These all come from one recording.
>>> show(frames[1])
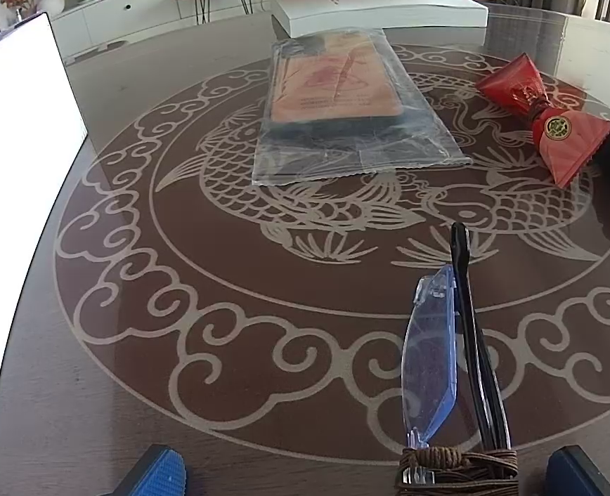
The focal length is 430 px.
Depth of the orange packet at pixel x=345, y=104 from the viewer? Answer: 9.0 inches
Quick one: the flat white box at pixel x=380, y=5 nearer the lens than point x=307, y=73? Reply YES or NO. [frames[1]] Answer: NO
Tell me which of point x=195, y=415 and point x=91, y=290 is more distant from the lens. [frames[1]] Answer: point x=91, y=290
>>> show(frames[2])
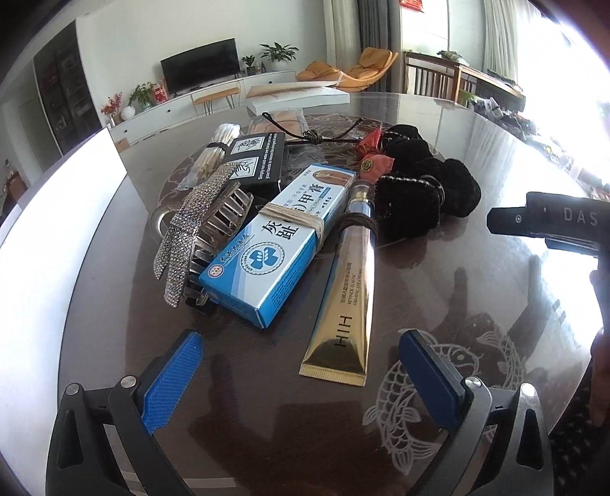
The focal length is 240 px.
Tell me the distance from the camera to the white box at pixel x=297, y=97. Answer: 15.4 inches
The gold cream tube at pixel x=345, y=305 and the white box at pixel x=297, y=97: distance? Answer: 17.7 inches
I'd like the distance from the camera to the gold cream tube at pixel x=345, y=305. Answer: 4.8 inches
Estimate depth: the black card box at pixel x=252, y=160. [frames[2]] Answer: 7.1 inches
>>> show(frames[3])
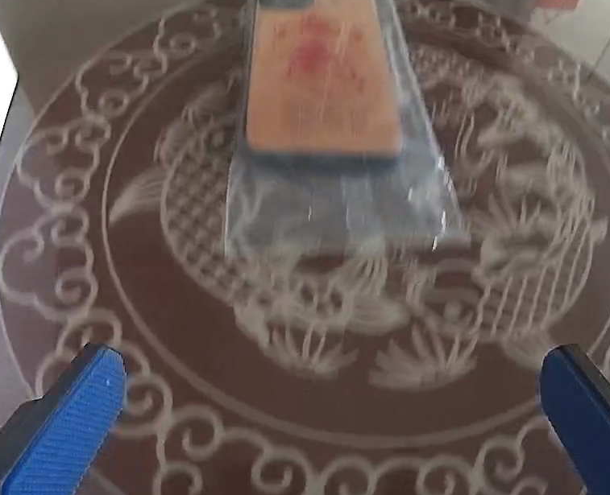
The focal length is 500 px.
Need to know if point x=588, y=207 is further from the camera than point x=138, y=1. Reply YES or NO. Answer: NO
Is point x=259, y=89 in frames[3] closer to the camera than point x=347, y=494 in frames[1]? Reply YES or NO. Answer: NO
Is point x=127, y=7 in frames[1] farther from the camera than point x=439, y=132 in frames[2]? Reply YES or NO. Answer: YES
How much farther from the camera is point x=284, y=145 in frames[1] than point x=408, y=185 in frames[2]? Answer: 2.8 inches
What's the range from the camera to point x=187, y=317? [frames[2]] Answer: 5.5 inches
